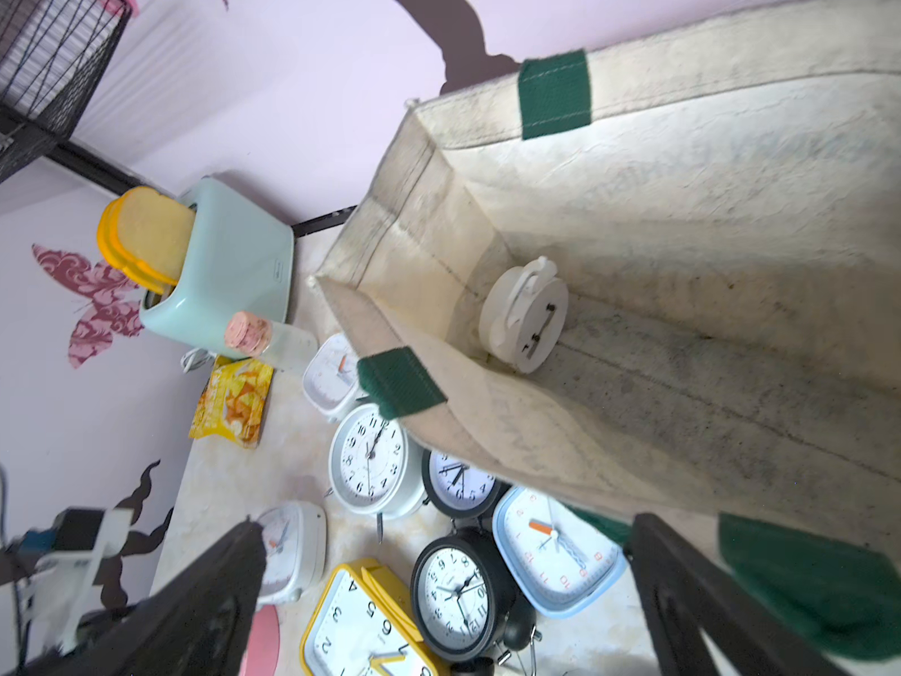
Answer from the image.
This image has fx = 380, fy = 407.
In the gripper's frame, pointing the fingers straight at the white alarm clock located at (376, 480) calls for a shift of 7.6 centimeters to the left and 22.1 centimeters down.
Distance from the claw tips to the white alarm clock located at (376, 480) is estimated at 32.1 centimeters.
